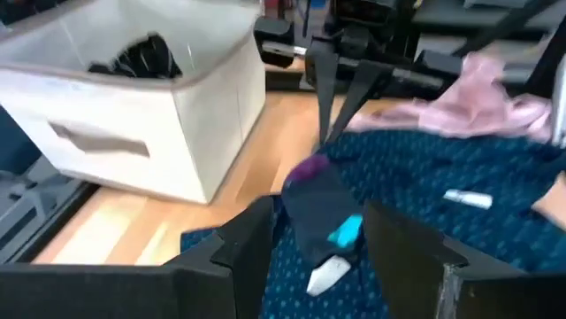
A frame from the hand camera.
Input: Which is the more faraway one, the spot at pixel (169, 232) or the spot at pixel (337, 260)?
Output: The spot at pixel (169, 232), it's more distant.
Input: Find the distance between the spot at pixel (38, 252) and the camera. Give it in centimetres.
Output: That's 39.8 cm.
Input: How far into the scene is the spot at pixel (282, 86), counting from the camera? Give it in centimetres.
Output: Roughly 66.7 cm from the viewpoint.
